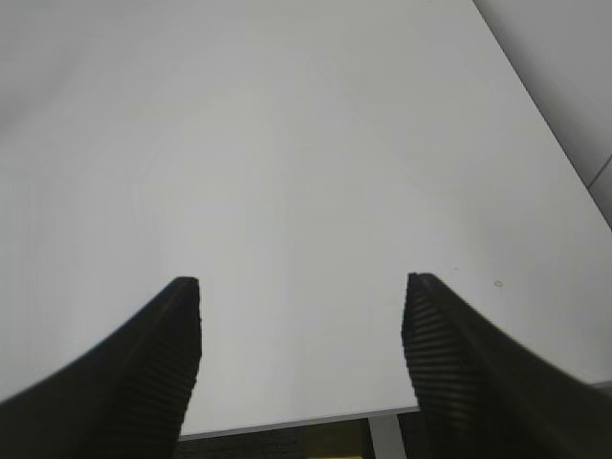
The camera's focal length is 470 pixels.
From the viewpoint of this photo, the spot at pixel x=269, y=54 is fifty-six centimetres away.
The depth at the spot at pixel x=65, y=237 is forty-one centimetres.
Looking at the spot at pixel x=312, y=252 and the spot at pixel x=176, y=430, what sits nearer the lens is the spot at pixel x=176, y=430.
The spot at pixel x=65, y=237 and the spot at pixel x=269, y=54 sit about thirty-one centimetres from each other.
Measured from the camera, the spot at pixel x=588, y=430 is six centimetres away.
